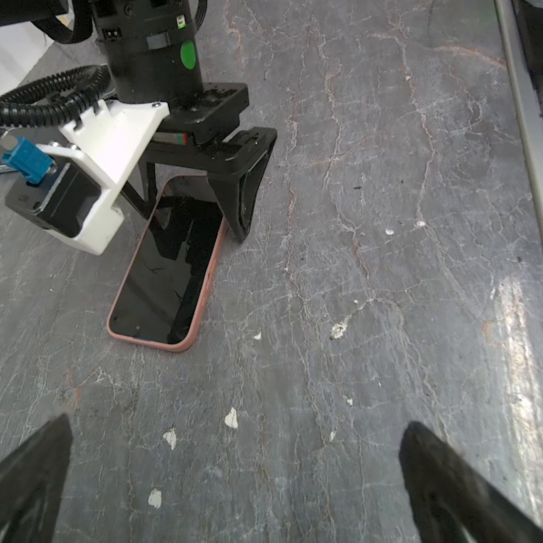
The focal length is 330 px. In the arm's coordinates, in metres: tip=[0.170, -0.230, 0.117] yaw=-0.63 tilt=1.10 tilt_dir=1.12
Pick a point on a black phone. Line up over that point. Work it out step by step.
Black phone: pixel (159, 305)
Spot straight below the gripper: (298, 459)
Gap right in the image ≈ -0.092 m
Gap up in the image ≈ 0.094 m
Image right, in the arm's axes = (cos(yaw), sin(yaw)) = (cos(-0.63), sin(-0.63)) = (0.808, -0.589)
Image up, in the arm's axes = (-sin(yaw), cos(yaw)) = (0.589, 0.808)
Move = gap right × image right + gap up × image up = -0.092 × (0.808, -0.589) + 0.094 × (0.589, 0.808) = (-0.019, 0.130) m
Target = tip + move = (0.170, -0.230) + (-0.019, 0.130) = (0.151, -0.100) m
Distance to move = √((-0.019)² + 0.130²) = 0.131 m
Lined up before the move (within 0.02 m)? 0.131 ≥ 0.02, so no
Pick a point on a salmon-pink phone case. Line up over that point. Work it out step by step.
Salmon-pink phone case: pixel (185, 343)
Spot straight below the gripper: (298, 459)
Gap right in the image ≈ -0.069 m
Gap up in the image ≈ 0.066 m
Image right, in the arm's axes = (cos(yaw), sin(yaw)) = (cos(-0.63), sin(-0.63)) = (0.808, -0.589)
Image up, in the arm's axes = (-sin(yaw), cos(yaw)) = (0.589, 0.808)
Move = gap right × image right + gap up × image up = -0.069 × (0.808, -0.589) + 0.066 × (0.589, 0.808) = (-0.017, 0.094) m
Target = tip + move = (0.170, -0.230) + (-0.017, 0.094) = (0.153, -0.136) m
Distance to move = √((-0.017)² + 0.094²) = 0.096 m
Lined up before the move (within 0.02 m)? 0.096 ≥ 0.02, so no
